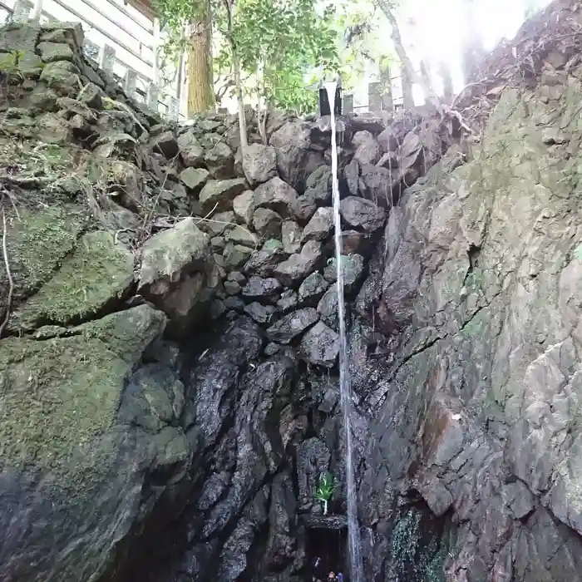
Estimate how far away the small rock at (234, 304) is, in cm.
747.7
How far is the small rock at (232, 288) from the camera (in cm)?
759.0
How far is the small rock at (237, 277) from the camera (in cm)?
773.0
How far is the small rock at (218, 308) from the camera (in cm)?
688.7
